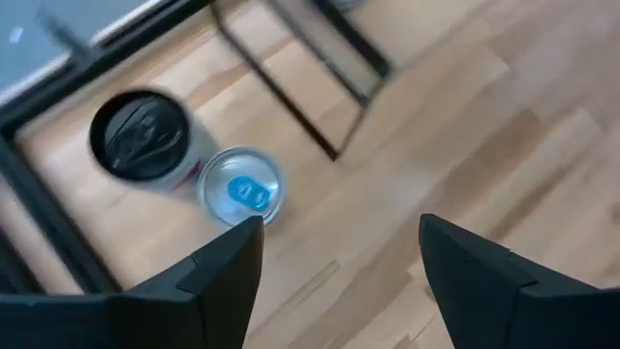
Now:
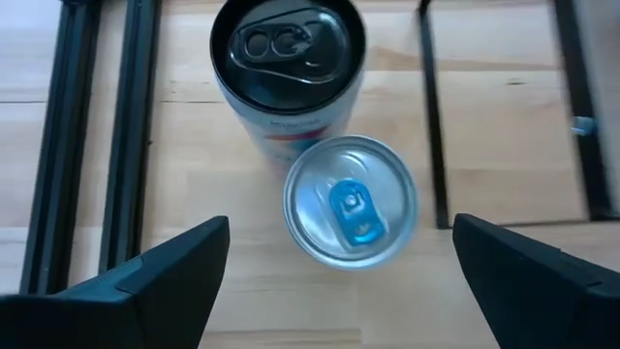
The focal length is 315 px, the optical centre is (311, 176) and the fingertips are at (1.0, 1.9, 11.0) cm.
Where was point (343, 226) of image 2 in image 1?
[247, 205]
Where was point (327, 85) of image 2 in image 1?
[181, 140]
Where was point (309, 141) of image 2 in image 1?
[196, 174]
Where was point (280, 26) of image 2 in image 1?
[129, 129]
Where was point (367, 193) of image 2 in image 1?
[248, 178]
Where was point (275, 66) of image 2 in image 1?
[145, 150]
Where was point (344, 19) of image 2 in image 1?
[163, 99]
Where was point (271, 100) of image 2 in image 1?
[158, 169]
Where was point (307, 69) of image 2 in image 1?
[162, 140]
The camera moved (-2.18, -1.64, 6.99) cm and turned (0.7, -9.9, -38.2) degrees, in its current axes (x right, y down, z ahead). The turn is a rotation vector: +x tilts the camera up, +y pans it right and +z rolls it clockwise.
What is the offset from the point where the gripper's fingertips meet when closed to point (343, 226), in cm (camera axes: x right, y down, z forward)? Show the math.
In image 1: (247, 205)
Lens distortion: small
Corrected for the turn = (247, 205) rotated by (-0.7, 9.9, 38.2) degrees = (293, 180)
Parallax in x = 293 - 343 = -50 px
Pixels from centre = 293 - 311 = -18 px
Depth = (focal length · move right - pixels from centre · move ahead) / parallax = (315 · (-2.18) - (-18) · 6.99) / (-50) = (-686.7 - (-125.82)) / (-50) = -560.88 / (-50) = 11.2 cm
Right of the camera = (x - centre x) · depth / focal length = (343 - 311) · 11.2 / 315 = 1.1 cm
Down from the camera = (y - centre y) · depth / focal length = (226 - 176) · 11.2 / 315 = 1.8 cm
Offset = (right, down, depth) - fingertips = (1.1, 1.8, 11.2) - (1.0, 1.9, 11.0) = (0.1, -0.1, 0.2) cm
Between the fingers? yes
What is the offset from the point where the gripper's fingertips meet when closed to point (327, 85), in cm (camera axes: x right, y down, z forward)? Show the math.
In image 1: (181, 140)
Lens distortion: small
Corrected for the turn = (181, 140) rotated by (-0.7, 9.9, 38.2) degrees = (283, 93)
Parallax in x = 283 - 327 = -44 px
Pixels from centre = 283 - 311 = -28 px
Depth = (focal length · move right - pixels from centre · move ahead) / parallax = (315 · (-2.18) - (-28) · 6.99) / (-44) = (-686.7 - (-195.72)) / (-44) = -490.98 / (-44) = 11.2 cm
Right of the camera = (x - centre x) · depth / focal length = (327 - 311) · 11.2 / 315 = 0.6 cm
Down from the camera = (y - centre y) · depth / focal length = (85 - 176) · 11.2 / 315 = -3.2 cm
Offset = (right, down, depth) - fingertips = (0.6, -3.2, 11.2) - (1.0, 1.9, 11.0) = (-0.4, -5.1, 0.2) cm
Between the fingers? no
